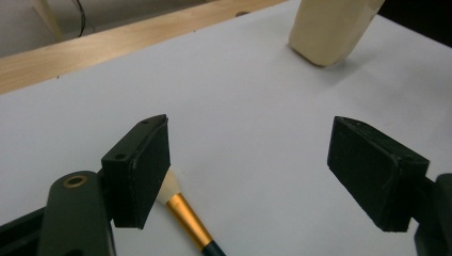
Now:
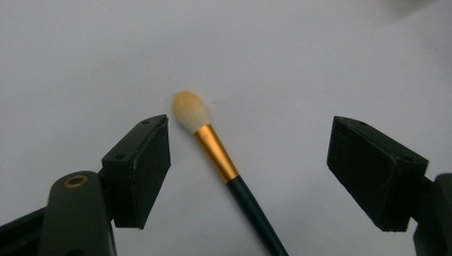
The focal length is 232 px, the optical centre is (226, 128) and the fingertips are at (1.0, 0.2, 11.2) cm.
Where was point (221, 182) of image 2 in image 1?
[196, 252]
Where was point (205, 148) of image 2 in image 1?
[177, 217]
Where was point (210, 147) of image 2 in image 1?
[182, 216]
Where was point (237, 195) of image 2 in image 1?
out of view
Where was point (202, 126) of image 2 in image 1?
[172, 195]
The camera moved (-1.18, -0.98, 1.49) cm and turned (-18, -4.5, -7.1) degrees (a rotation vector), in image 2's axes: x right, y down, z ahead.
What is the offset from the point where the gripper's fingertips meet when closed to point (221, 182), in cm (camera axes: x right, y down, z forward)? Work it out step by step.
In image 1: (196, 252)
Lens distortion: small
Without the rotation = (196, 252) rotated by (18, 4.5, 7.1) degrees = (207, 166)
Shift in y = 166 - 182 = -16 px
Pixels from centre = 166 - 128 = 38 px
Depth = (focal length · move down - pixels from centre · move ahead) / shift = (232 · (-0.98) - 38 · 1.49) / (-16) = (-227.36 - 56.62) / (-16) = -283.98 / (-16) = 17.7 cm
Right of the camera = (x - centre x) · depth / focal length = (221 - 226) · 17.7 / 232 = -0.4 cm
Down from the camera = (y - centre y) · depth / focal length = (182 - 128) · 17.7 / 232 = 4.1 cm
From the fingertips = (right, down, depth) - fingertips = (-0.4, 4.1, 17.7) - (1.0, 0.2, 11.2) = (-1.4, 3.9, 6.5) cm
If I closed now, would that point be between the fingertips? no
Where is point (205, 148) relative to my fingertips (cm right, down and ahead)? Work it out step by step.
In image 1: (177, 217)
Lens distortion: small
Without the rotation = (177, 217) rotated by (18, 4.5, 7.1) degrees = (193, 135)
Shift in y = 135 - 148 = -13 px
Pixels from centre = 135 - 128 = 7 px
Depth = (focal length · move down - pixels from centre · move ahead) / shift = (232 · (-0.98) - 7 · 1.49) / (-13) = (-227.36 - 10.43) / (-13) = -237.79 / (-13) = 18.3 cm
Right of the camera = (x - centre x) · depth / focal length = (205 - 226) · 18.3 / 232 = -1.7 cm
Down from the camera = (y - centre y) · depth / focal length = (148 - 128) · 18.3 / 232 = 1.6 cm
From the fingertips = (right, down, depth) - fingertips = (-1.7, 1.6, 18.3) - (1.0, 0.2, 11.2) = (-2.7, 1.4, 7.1) cm
If I closed now, would that point be between the fingertips? no
